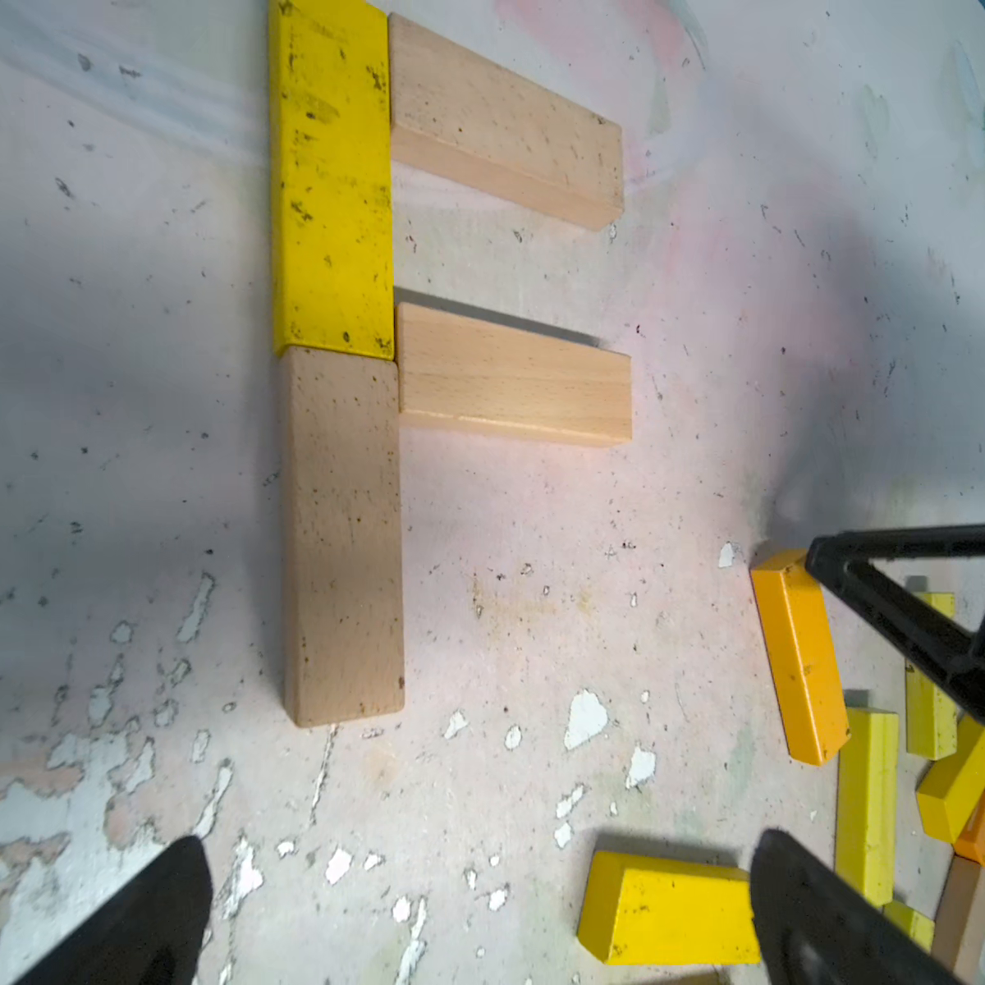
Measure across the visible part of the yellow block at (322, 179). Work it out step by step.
Physical size ≈ 3.1 cm
Opposite edges: (271, 180), (390, 178)
Size in the image = √((390 − 271)² + (180 − 178)²) = 119 px
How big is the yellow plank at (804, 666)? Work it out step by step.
Physical size ≈ 9.2 cm
Opposite edges: (780, 553), (825, 762)
Size in the image = √((825 − 780)² + (762 − 553)²) = 214 px
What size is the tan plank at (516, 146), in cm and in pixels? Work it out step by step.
Physical size ≈ 8.5 cm
Opposite edges: (389, 83), (623, 200)
Size in the image = √((623 − 389)² + (200 − 83)²) = 262 px
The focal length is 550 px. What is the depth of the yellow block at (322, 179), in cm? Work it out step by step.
Depth = focal length × physical size / size in the image = 550 × 3.1 / 119 = 14.3 cm
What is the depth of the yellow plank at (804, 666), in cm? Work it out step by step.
Depth = focal length × physical size / size in the image = 550 × 9.2 / 214 = 23.6 cm
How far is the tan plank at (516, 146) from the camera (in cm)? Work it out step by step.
Depth = focal length × physical size / size in the image = 550 × 8.5 / 262 = 17.8 cm
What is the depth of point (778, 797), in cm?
25.7
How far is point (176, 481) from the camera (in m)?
0.133
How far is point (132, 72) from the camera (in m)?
0.131
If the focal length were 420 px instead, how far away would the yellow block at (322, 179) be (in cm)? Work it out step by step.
Depth = focal length × physical size / size in the image = 420 × 3.1 / 119 = 10.9 cm
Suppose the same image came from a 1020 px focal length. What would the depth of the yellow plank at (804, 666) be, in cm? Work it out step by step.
Depth = focal length × physical size / size in the image = 1020 × 9.2 / 214 = 43.9 cm
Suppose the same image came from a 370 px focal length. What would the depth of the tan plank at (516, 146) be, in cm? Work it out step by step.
Depth = focal length × physical size / size in the image = 370 × 8.5 / 262 = 12.0 cm
